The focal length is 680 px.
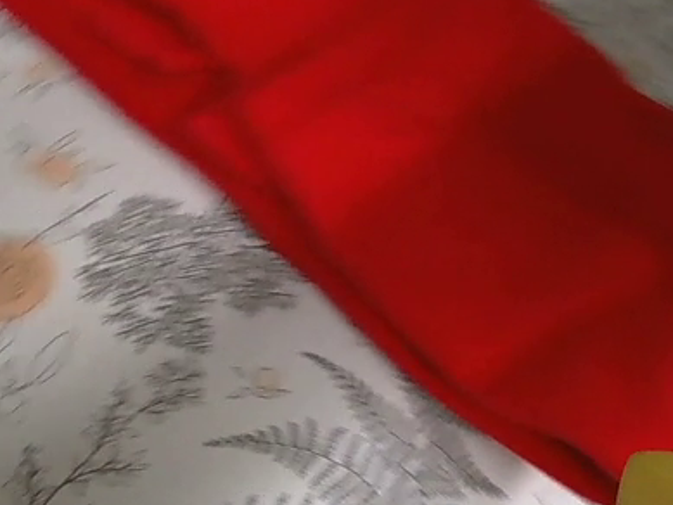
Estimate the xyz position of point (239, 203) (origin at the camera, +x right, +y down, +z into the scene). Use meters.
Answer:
(-0.035, -0.018, 0.237)

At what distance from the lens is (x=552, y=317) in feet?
0.75

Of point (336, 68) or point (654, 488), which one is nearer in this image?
point (654, 488)

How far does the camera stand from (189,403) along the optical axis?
20.9cm

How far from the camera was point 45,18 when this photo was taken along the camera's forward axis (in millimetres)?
240

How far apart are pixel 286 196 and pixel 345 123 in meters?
0.04

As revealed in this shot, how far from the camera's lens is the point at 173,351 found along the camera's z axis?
0.703 feet

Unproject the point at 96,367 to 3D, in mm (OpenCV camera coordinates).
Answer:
(-76, 36, 206)

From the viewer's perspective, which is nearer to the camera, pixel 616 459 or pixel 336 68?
pixel 616 459

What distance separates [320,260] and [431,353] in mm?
48

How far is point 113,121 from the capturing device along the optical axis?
0.24m

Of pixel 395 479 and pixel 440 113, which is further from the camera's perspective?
pixel 440 113

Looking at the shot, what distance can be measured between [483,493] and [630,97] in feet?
0.54

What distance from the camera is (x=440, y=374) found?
8.82 inches

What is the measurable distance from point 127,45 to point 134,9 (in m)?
0.02

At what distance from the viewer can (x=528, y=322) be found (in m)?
0.23

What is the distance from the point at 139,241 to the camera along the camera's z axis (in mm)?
225
